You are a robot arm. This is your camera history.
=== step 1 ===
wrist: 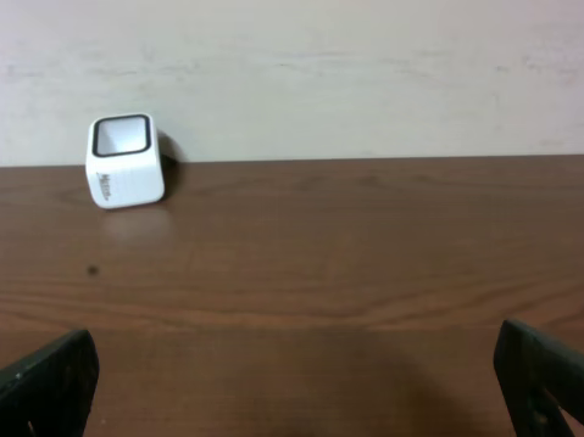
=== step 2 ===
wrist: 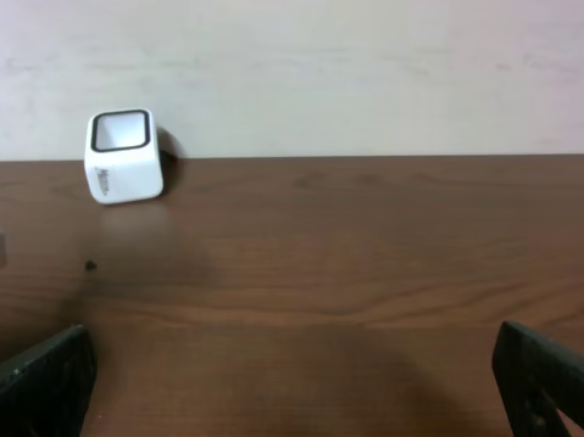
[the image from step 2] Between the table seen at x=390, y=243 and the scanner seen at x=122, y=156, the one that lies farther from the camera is the scanner.
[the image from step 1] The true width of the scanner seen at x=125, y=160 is 9 cm.
